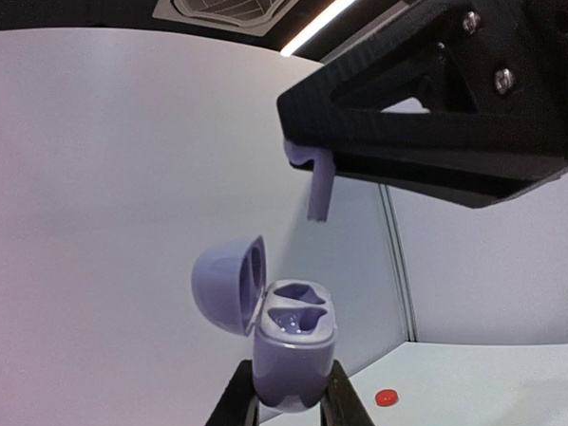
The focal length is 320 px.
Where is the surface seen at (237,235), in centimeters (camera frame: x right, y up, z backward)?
(-10.0, -4.9, -69.5)

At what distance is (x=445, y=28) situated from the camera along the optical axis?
0.07 meters

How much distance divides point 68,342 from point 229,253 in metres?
0.57

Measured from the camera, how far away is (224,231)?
680 mm

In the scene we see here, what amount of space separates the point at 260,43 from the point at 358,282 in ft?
7.73

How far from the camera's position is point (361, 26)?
2.44 m

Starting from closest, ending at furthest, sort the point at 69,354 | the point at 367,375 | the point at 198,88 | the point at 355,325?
1. the point at 69,354
2. the point at 198,88
3. the point at 367,375
4. the point at 355,325

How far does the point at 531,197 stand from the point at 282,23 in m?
2.31

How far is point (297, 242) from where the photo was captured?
0.78 metres

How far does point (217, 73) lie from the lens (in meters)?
0.74

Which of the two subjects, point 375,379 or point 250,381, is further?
point 375,379

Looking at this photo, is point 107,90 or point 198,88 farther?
point 198,88

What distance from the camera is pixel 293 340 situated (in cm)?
6.9

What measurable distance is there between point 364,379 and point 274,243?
42.2 cm

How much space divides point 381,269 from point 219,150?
0.59 m

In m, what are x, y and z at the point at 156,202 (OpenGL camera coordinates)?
(-0.252, 0.020, -0.605)

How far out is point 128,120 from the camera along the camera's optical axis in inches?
23.49

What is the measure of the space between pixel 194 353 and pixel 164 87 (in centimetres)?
57.0

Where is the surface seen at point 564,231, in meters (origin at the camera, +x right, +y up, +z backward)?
(0.659, -0.046, -0.562)

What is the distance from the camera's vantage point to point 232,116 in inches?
29.31

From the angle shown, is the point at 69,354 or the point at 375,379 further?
the point at 375,379

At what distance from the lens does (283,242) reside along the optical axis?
75.8 cm

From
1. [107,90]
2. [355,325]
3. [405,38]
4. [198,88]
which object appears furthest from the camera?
[355,325]
